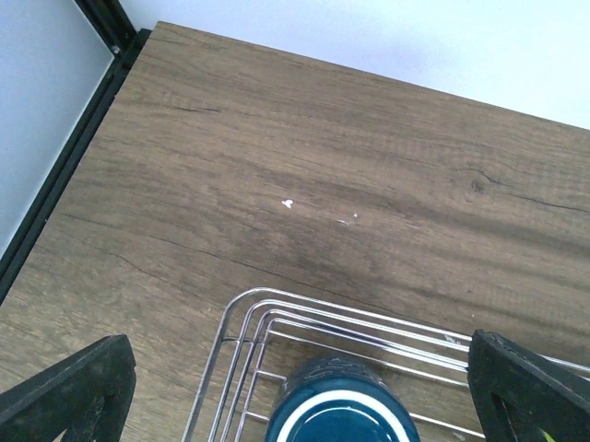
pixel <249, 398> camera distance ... 283 millimetres
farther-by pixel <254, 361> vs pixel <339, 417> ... 119 millimetres
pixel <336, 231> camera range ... 329 millimetres
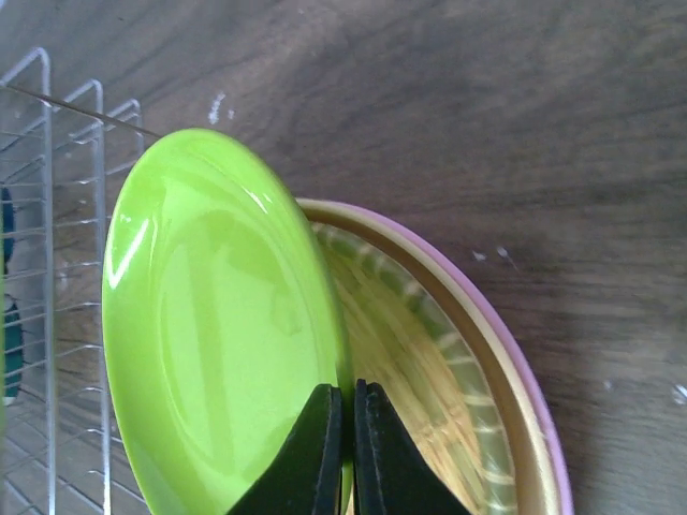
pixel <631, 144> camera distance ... 124 millimetres
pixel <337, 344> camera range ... 92 millimetres
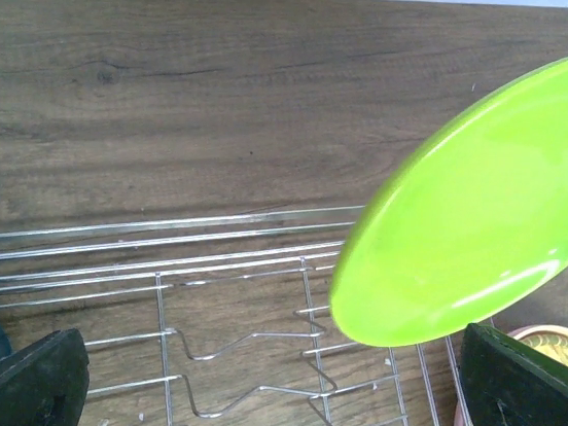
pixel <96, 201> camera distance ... 304 millimetres
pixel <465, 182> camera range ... 149 millimetres
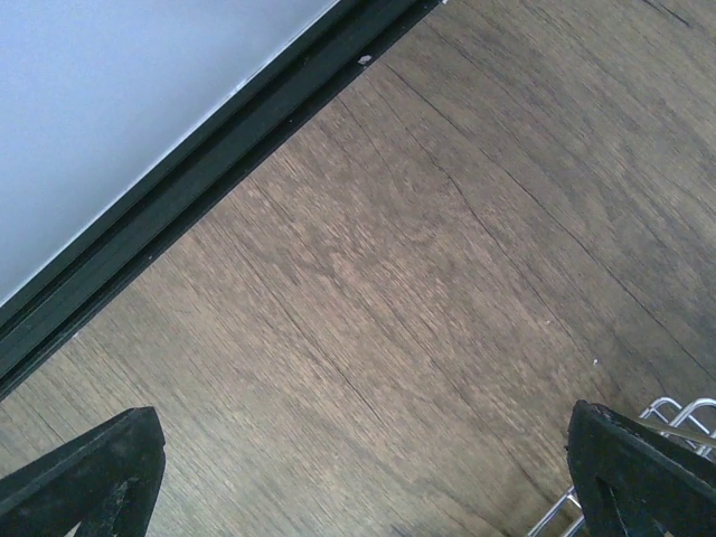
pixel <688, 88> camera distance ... 257 millimetres
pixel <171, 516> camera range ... 241 millimetres
